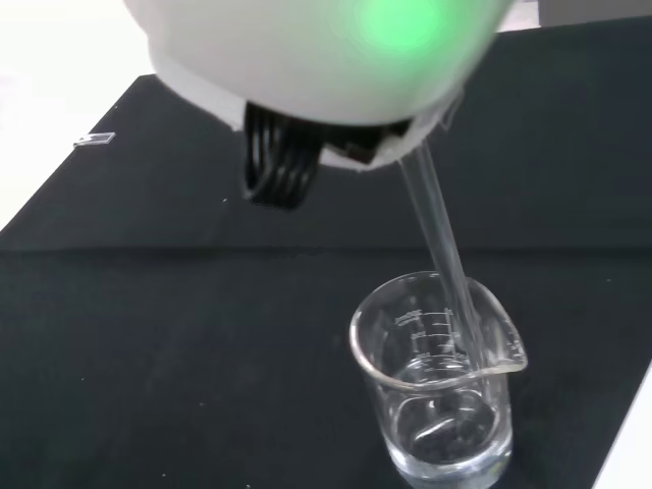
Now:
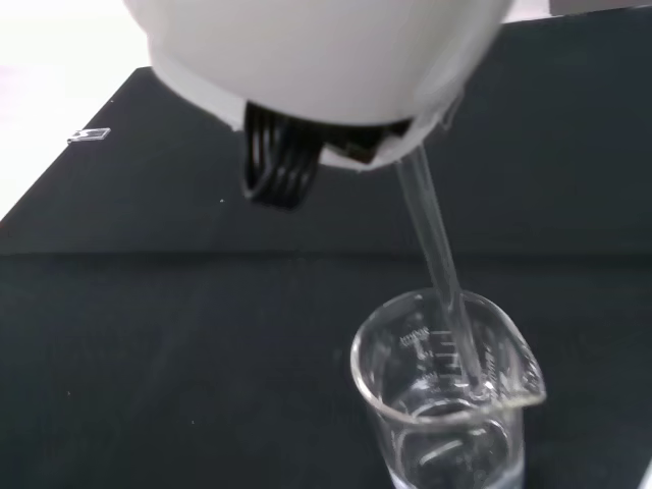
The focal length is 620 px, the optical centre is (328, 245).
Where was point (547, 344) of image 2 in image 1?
[532, 329]
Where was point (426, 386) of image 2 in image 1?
[420, 366]
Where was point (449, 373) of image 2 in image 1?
[442, 353]
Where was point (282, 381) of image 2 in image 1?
[286, 366]
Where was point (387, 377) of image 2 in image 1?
[385, 356]
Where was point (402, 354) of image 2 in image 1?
[398, 333]
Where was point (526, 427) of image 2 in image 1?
[512, 403]
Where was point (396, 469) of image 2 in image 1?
[392, 436]
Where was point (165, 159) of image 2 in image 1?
[169, 162]
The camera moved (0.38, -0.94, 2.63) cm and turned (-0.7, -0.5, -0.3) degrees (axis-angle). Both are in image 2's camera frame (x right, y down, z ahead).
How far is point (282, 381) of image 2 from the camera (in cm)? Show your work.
Match in image 1: (286, 366)
Lens distortion: small
Corrected for the turn = (286, 366) rotated by (0.7, 0.5, 0.3) degrees = (291, 358)
Shift in y = 358 − 381 = -23 px
Pixels from centre = 358 − 245 = 113 px
Depth = (focal length × move down − pixels from centre × move ahead) ÷ shift = (620 × (-0.94) − 113 × 2.63) ÷ (-23) = (-582.8 − 297.19) ÷ (-23) = -879.99 ÷ (-23) = 38.3 cm
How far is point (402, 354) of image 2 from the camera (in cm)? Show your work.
Match in image 1: (398, 333)
Lens distortion: small
Corrected for the turn = (398, 333) rotated by (0.7, 0.5, 0.3) degrees = (403, 326)
Shift in y = 326 − 354 = -28 px
Pixels from centre = 326 − 245 = 81 px
Depth = (focal length × move down − pixels from centre × move ahead) ÷ shift = (620 × (-0.94) − 81 × 2.63) ÷ (-28) = (-582.8 − 213.03) ÷ (-28) = -795.83 ÷ (-28) = 28.4 cm
